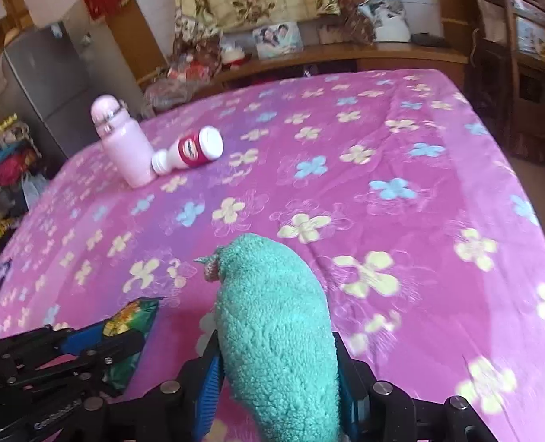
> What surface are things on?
A table with a purple floral cloth
> Say the depth of the surface at (334, 137). I need it in mm. Number only.
327
> In this picture, how far from the camera is the surface at (402, 406)? I need it in mm. Number only.
56
> What's the range from the camera to the point located at (123, 326)? I need it in mm. Number only.
158
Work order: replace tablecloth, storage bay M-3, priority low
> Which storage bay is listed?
The storage bay listed is M-3.
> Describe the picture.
A black robotic gripper holds a fluffy teal item above a purple flower-patterned tablecloth, with a pink bottle and a red-and-white container farther back.
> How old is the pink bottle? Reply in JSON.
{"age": null, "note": "can't tell from the photo"}
> I'd like the distance from the camera to the teal fluffy cloth located at (277, 342). I need it in mm. Number only.
81
